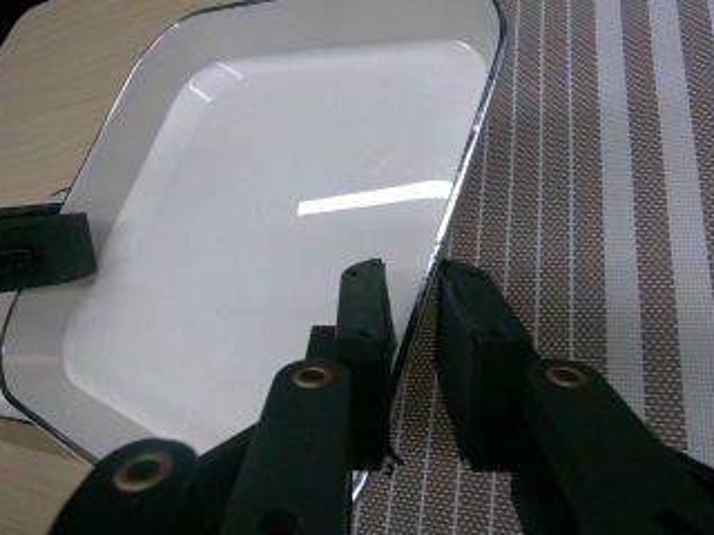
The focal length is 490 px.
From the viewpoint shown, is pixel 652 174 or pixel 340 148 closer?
pixel 340 148

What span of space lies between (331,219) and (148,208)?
80 millimetres

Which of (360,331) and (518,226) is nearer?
(360,331)

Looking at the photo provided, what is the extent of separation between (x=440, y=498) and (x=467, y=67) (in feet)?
0.489

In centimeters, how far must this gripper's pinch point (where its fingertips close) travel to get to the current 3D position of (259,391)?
4.8

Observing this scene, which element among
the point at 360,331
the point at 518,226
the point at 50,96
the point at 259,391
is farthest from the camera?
the point at 50,96

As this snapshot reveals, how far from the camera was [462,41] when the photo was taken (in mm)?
144

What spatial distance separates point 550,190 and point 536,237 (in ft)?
0.076

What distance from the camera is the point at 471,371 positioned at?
0.073 meters

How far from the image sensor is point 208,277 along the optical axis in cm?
16.2

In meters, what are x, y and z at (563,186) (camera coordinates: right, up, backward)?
(0.089, 0.035, -0.207)

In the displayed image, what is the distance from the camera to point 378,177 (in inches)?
5.68

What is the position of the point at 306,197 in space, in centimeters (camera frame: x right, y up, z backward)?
(-1.6, 2.3, -15.6)

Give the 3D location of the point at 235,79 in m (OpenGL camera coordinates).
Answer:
(-0.048, 0.074, -0.191)

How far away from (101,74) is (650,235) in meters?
0.464

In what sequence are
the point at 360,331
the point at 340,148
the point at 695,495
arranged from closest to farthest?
the point at 695,495 < the point at 360,331 < the point at 340,148

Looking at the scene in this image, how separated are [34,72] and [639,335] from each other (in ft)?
1.987

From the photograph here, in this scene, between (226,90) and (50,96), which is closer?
(226,90)

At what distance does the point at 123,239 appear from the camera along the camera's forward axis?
0.182 meters

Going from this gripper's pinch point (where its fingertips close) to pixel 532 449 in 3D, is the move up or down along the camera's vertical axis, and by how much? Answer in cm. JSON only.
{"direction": "down", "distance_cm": 1.9}

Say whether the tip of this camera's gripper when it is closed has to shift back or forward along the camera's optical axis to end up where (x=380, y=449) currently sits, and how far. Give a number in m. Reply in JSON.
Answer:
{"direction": "back", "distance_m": 0.038}

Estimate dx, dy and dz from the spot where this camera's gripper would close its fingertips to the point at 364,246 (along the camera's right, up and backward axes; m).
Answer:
(-0.009, 0.012, -0.023)

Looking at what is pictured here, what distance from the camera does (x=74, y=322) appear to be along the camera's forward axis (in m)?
0.176

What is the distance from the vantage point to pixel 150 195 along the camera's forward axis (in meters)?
0.185

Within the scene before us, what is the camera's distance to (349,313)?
81 millimetres

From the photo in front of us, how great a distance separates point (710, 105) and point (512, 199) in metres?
0.086

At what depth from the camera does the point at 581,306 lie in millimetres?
184
